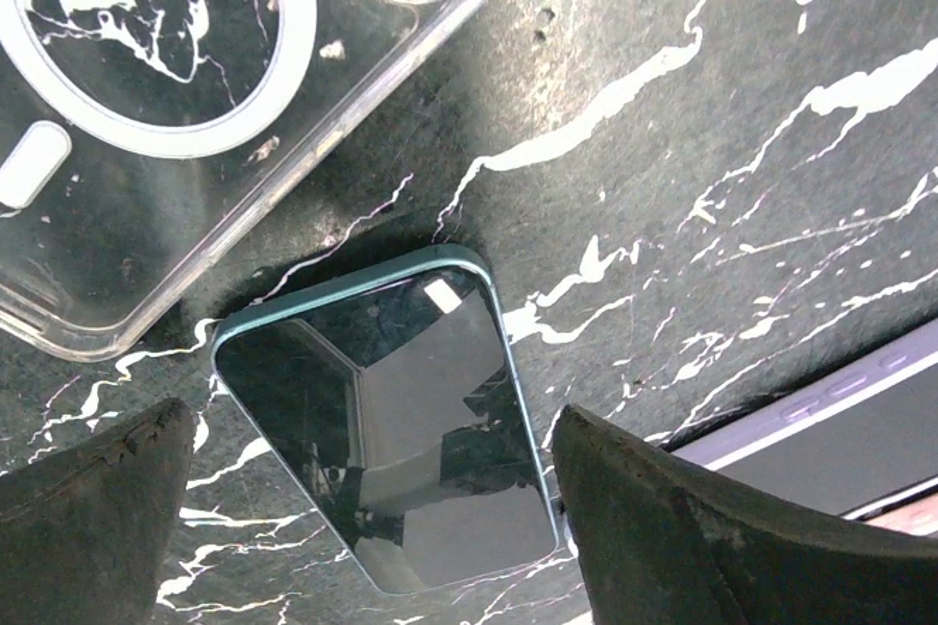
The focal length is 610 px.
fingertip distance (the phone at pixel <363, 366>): 1.3 cm
